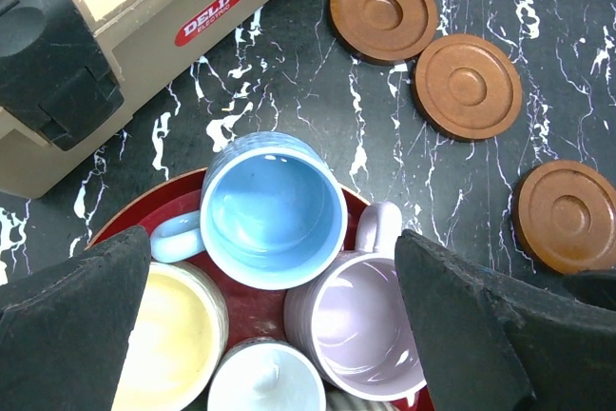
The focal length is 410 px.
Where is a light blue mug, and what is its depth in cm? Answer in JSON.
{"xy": [266, 225], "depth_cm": 32.0}
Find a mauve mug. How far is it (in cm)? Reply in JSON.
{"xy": [348, 327], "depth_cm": 32.2}
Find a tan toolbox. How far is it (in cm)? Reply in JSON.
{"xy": [37, 42], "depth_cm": 16.2}
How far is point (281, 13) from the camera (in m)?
0.397
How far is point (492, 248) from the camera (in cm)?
37.1
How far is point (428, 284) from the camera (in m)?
0.118
